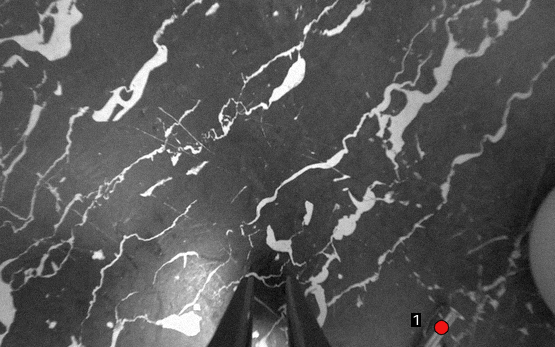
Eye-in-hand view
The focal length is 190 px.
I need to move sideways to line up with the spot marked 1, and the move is 8.2 centimetres right.
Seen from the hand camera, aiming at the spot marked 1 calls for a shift down.
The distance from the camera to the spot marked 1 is 9.3 centimetres.
